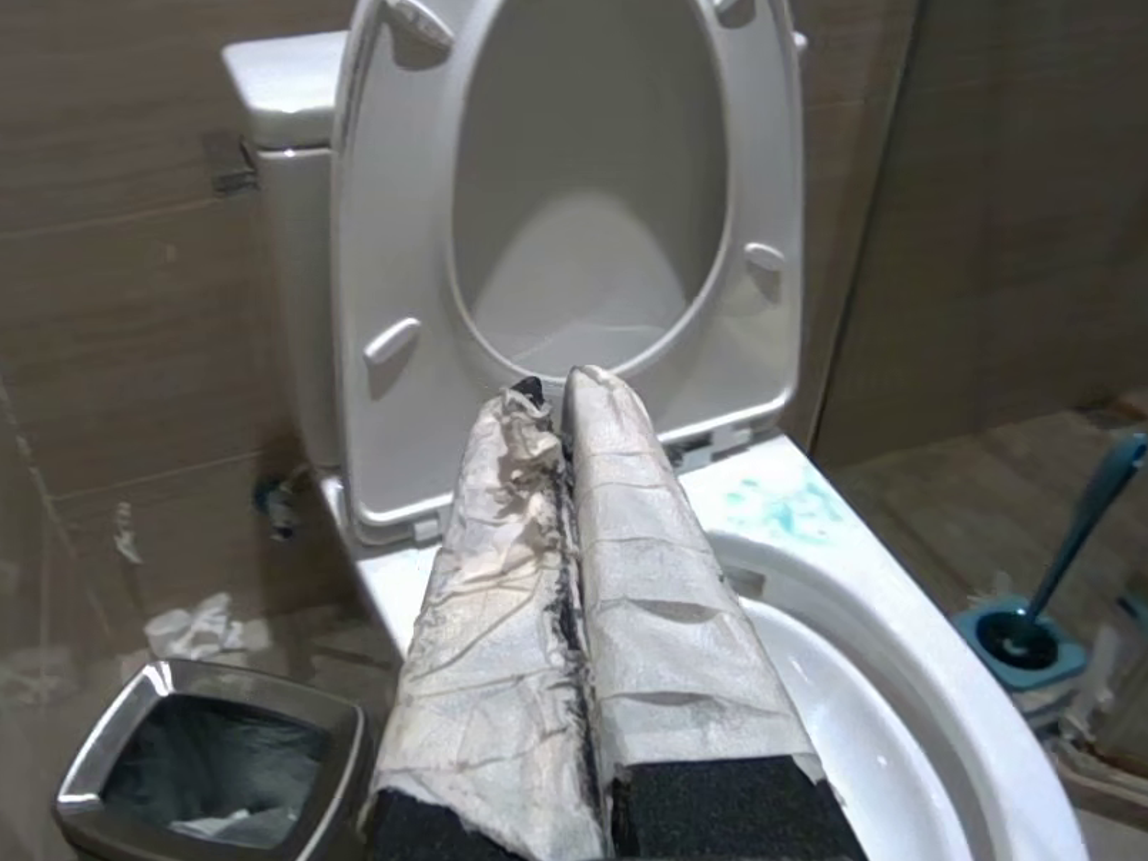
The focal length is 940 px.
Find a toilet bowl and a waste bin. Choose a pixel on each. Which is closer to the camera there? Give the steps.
Toilet bowl: pixel (525, 143), depth ≈ 66.4 cm
Waste bin: pixel (214, 777), depth ≈ 91.4 cm
Depths: 66.4 < 91.4
Answer: toilet bowl
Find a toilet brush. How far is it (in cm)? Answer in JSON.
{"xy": [1026, 649], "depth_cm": 99.4}
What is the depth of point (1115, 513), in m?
0.917
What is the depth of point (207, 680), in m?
0.857
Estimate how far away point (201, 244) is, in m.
0.965
